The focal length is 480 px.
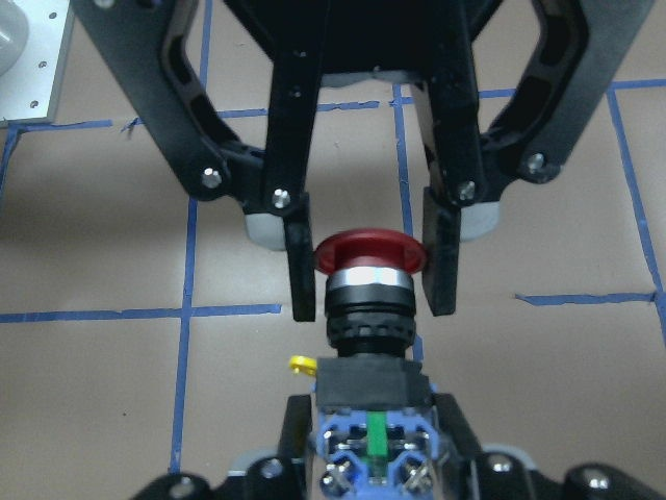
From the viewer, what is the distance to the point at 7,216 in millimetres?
566

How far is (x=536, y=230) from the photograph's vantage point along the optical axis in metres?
0.502

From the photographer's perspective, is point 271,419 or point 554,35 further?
point 271,419

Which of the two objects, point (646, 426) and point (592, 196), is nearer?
point (646, 426)

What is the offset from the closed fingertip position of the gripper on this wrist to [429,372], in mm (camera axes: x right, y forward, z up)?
(77, 307, -62)

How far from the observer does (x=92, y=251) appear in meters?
0.541

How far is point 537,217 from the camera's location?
0.506 meters

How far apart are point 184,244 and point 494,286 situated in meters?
0.335

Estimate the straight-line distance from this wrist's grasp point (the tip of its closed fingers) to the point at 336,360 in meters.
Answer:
0.029

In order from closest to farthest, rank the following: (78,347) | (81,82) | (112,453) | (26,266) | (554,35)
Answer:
(554,35), (112,453), (78,347), (26,266), (81,82)

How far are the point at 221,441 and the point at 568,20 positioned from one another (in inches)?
17.98

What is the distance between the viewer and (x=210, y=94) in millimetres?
595

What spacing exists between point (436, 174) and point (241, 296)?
402 mm

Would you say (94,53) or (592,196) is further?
(94,53)

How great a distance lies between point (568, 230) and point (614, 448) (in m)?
0.210

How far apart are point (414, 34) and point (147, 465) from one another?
18.93 inches

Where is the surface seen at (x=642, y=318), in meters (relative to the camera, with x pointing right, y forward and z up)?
(0.294, 0.464, -0.069)

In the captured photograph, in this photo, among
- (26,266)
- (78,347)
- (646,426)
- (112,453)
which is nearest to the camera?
(646,426)

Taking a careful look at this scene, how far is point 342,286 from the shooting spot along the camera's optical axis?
0.512 feet

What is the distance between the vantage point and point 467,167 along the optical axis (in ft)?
0.421

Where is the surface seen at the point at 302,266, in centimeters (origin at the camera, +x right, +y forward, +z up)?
(-1.1, 14.5, -0.6)

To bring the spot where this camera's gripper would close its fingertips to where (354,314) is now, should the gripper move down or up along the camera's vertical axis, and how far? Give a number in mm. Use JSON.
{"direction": "up", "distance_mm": 39}

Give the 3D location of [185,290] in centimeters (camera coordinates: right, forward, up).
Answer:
(-16.5, 51.7, -4.7)

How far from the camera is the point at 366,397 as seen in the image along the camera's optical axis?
0.465ft

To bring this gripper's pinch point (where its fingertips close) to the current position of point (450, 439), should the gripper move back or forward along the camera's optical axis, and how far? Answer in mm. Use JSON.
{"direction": "back", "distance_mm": 31}

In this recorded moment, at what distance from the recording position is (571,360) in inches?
18.02

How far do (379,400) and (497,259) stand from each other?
1.271 feet
